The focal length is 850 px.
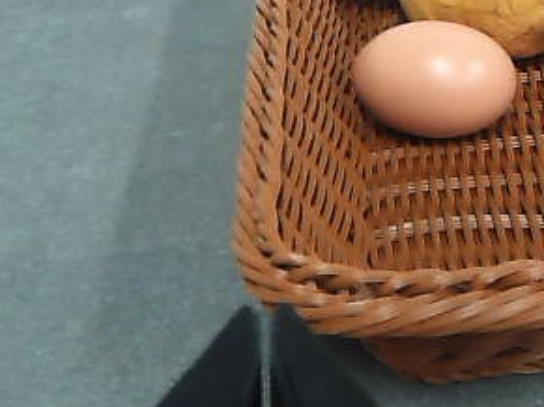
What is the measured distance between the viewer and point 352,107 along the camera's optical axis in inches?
13.05

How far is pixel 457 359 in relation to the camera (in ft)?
0.760

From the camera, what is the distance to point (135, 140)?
376mm

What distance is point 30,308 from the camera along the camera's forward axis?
30.3 centimetres

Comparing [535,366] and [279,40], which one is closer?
[535,366]

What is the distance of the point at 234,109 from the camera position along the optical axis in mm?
383

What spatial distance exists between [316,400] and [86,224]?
0.829ft

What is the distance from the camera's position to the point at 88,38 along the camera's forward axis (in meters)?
0.461

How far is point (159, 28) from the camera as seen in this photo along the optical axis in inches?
17.96

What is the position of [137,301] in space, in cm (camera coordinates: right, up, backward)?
(-4.7, -3.4, -29.8)

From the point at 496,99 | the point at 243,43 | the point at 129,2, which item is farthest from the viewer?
the point at 129,2

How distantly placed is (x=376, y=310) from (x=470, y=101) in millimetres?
128

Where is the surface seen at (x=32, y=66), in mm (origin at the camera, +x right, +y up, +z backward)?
(-127, 73, -445)

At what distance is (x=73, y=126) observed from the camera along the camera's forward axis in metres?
0.392

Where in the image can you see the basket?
(300,239)

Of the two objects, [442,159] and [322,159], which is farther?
[442,159]

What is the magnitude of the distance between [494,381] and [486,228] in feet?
0.178

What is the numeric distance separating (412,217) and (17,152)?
0.616 feet
